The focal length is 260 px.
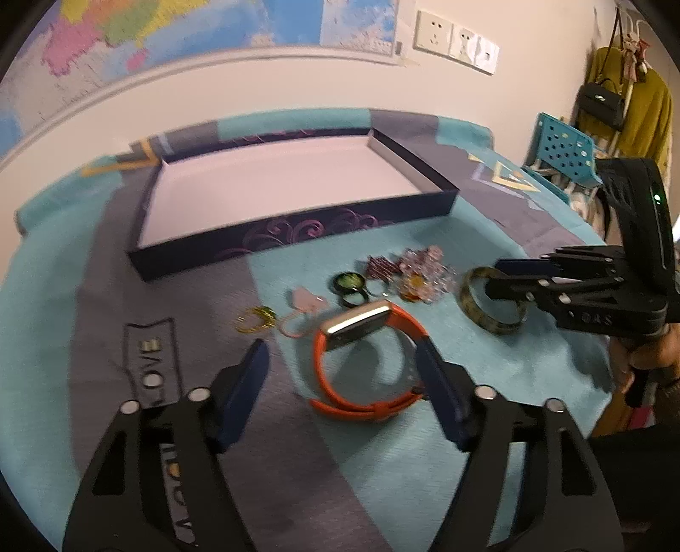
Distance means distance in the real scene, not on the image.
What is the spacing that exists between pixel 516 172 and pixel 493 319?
417 mm

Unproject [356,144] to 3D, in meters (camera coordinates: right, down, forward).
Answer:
(0.021, -0.190, 0.347)

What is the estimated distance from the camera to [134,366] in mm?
115

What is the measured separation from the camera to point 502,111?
1.678 ft

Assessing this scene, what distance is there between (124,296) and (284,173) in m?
0.21

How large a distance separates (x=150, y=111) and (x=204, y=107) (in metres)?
0.09

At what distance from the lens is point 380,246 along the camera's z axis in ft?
0.69

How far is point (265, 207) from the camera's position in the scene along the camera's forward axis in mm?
228

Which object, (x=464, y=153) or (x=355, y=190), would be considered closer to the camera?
(x=355, y=190)

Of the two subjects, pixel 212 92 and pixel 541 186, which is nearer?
pixel 212 92

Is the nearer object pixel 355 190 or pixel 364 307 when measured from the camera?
pixel 364 307

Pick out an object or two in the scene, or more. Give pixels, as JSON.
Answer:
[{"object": "mustard yellow coat", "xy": [638, 111]}, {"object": "black handbag", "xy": [601, 104]}]

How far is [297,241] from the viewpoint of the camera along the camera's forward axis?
0.648ft

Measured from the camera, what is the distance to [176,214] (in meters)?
0.21

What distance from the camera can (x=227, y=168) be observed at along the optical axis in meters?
0.28

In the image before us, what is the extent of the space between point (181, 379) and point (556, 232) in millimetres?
435

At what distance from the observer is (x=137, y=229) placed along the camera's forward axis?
164 mm

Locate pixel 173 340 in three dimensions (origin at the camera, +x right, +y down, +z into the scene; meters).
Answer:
(-0.104, 0.041, 0.134)
